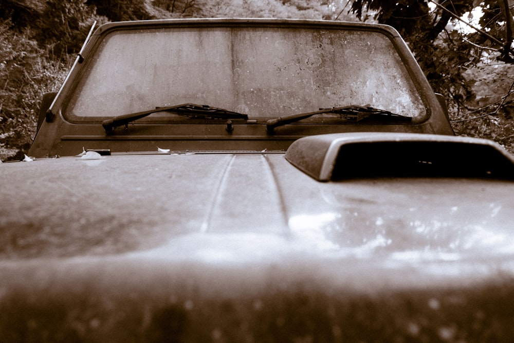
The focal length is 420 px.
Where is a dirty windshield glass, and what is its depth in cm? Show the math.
Location: (244, 71)
Opposite edges: (85, 73), (406, 71)
Span in pixels = √((406 - 85)² + (73 - 71)²) = 321 px
Real span ≈ 101.8 cm
Distance from the camera = focal length × real span / span in pixels = 420 × 101.8 / 321 = 133.2 cm
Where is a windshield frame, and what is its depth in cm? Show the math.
Location: (231, 24)
Opposite edges: (71, 70), (408, 50)
Span in pixels = √((408 - 71)² + (70 - 50)²) = 338 px
Real span ≈ 111.8 cm
Distance from the camera = focal length × real span / span in pixels = 420 × 111.8 / 338 = 138.9 cm
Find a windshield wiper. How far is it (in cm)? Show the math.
Location: (176, 109)
Opposite edges: (102, 122), (246, 114)
Span in pixels = √((246 - 102)² + (122 - 114)²) = 144 px
Real span ≈ 43.2 cm
Distance from the camera = focal length × real span / span in pixels = 420 × 43.2 / 144 = 126.0 cm
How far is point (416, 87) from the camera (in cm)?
134.2
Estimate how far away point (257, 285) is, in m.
0.52
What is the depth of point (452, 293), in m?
0.52
